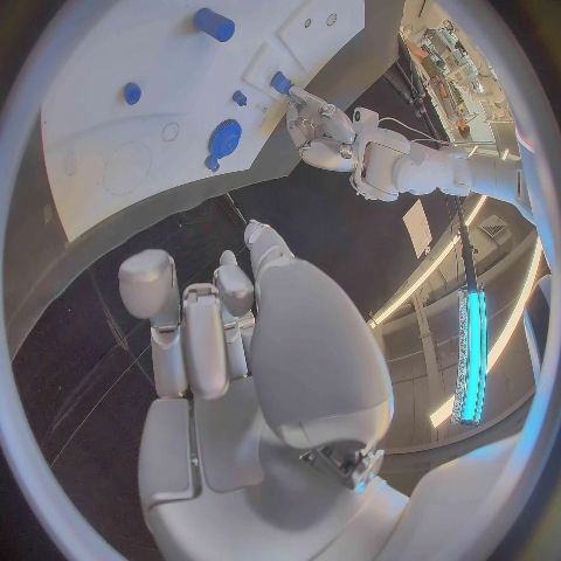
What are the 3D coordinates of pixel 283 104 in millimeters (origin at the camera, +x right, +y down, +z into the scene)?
(15, -284, 242)

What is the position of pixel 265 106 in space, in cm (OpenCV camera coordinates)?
(-1.9, -25.1, 21.8)

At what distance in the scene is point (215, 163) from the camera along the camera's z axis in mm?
231

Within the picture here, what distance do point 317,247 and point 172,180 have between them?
3.019 ft

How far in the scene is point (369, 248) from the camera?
3.173 feet

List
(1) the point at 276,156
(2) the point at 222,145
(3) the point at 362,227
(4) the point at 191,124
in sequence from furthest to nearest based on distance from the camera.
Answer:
1. (3) the point at 362,227
2. (1) the point at 276,156
3. (2) the point at 222,145
4. (4) the point at 191,124

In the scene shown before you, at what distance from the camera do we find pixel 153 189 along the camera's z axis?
0.18 meters

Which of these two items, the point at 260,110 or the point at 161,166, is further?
the point at 260,110

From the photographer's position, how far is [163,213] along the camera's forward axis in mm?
241

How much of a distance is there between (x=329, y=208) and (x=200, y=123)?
0.92 metres

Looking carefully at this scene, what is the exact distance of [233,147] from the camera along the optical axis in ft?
0.75

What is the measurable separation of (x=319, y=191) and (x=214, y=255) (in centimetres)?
70.2

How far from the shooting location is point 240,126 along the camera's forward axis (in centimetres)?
21.0

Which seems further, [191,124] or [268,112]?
[268,112]

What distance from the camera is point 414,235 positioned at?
89.1cm

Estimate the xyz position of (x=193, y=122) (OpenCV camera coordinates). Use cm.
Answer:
(-10.7, -16.3, 14.7)

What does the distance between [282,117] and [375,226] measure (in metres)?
0.93

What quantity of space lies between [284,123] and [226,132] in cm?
18.6

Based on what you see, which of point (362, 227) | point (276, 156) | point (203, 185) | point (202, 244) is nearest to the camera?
point (203, 185)

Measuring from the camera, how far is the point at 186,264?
2.305 feet

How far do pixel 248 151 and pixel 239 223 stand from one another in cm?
60.3

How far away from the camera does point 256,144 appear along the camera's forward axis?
0.31m

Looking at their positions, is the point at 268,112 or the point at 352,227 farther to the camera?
the point at 352,227
